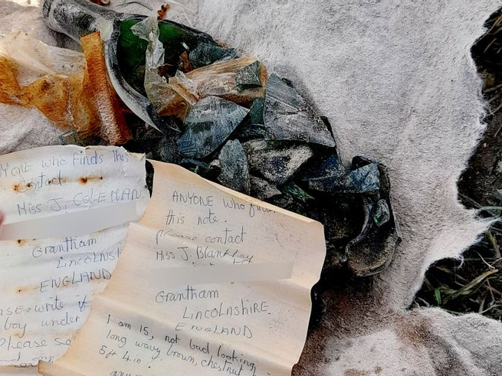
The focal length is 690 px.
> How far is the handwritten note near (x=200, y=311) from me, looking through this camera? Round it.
40 cm
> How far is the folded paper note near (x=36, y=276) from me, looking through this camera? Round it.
43 cm
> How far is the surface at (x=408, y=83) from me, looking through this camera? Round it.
40 cm
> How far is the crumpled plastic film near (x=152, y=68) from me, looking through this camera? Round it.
45 cm
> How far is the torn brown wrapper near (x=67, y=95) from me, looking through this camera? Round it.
48 cm
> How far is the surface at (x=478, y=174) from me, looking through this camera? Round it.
40 cm
